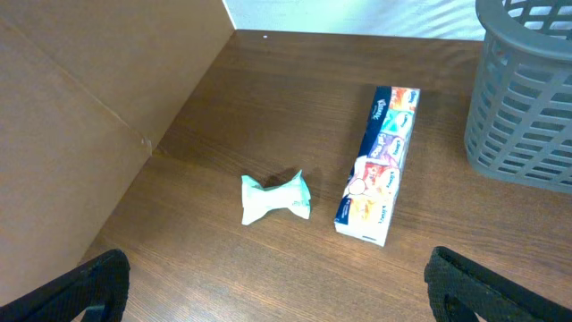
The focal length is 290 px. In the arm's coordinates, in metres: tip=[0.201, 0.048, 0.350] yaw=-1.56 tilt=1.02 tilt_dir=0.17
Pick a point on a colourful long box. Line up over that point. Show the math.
Colourful long box: pixel (362, 220)
Going straight down, the gripper lands at: (351, 319)
Offset right in the image ≈ 0.030 m
Offset up in the image ≈ 0.121 m
Image right, in the arm's axes = (cos(yaw), sin(yaw)) = (cos(-1.56), sin(-1.56)) = (0.011, -1.000)
Image up, in the arm's axes = (-sin(yaw), cos(yaw)) = (1.000, 0.011)
Move = offset right · image right + offset up · image up = 0.030 · (0.011, -1.000) + 0.121 · (1.000, 0.011) = (0.121, -0.029) m
Target = tip + move = (0.201, 0.048) + (0.121, -0.029) = (0.322, 0.019) m
Length of the move = √(0.121² + (-0.029)²) = 0.124 m
Lined up before the move (within 0.02 m)? 0.124 ≥ 0.02, so no
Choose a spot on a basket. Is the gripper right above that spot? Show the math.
Basket: pixel (519, 121)
Going straight down, the gripper lands at: (351, 319)
Offset right in the image ≈ 0.203 m
Offset up in the image ≈ 0.174 m
Image right, in the arm's axes = (cos(yaw), sin(yaw)) = (cos(-1.56), sin(-1.56)) = (0.011, -1.000)
Image up, in the arm's axes = (-sin(yaw), cos(yaw)) = (1.000, 0.011)
Move = offset right · image right + offset up · image up = 0.203 · (0.011, -1.000) + 0.174 · (1.000, 0.011) = (0.176, -0.201) m
Target = tip + move = (0.201, 0.048) + (0.176, -0.201) = (0.377, -0.153) m
Length of the move = √(0.176² + (-0.201)²) = 0.267 m
Lined up (within 0.02 m)? 0.267 ≥ 0.02, so no
